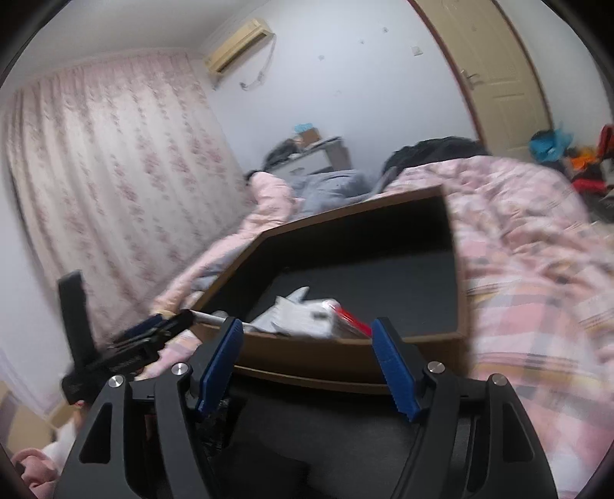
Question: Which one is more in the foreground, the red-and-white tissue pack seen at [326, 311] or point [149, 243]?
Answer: Going with the red-and-white tissue pack seen at [326, 311].

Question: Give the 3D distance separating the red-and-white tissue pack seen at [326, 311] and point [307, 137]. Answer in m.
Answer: Roughly 2.039 metres.

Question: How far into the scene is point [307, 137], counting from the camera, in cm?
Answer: Its depth is about 184.6 centimetres.

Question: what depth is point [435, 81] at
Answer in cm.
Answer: Looks like 128.5 centimetres.

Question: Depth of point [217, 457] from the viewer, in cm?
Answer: It's about 14.5 centimetres away.

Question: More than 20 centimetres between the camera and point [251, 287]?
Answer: Yes

